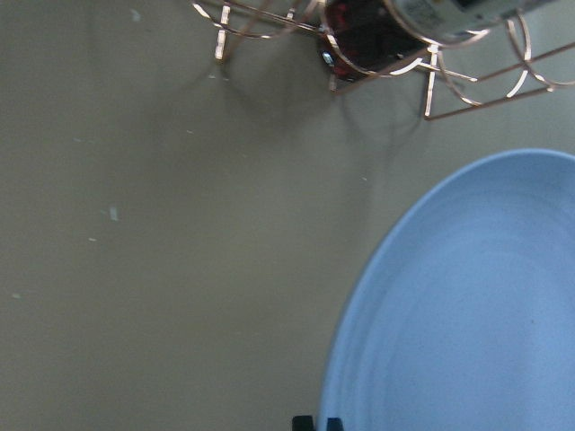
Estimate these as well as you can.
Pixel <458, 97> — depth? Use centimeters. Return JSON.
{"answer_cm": 36.4}
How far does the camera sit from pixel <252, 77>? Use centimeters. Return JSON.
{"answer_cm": 30.0}
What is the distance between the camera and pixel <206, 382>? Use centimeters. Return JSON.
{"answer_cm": 29.5}
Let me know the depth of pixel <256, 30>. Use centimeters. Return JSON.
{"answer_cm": 30.1}
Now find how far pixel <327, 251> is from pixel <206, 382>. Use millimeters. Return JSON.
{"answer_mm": 130}
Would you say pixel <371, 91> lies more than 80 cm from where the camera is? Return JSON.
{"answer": false}
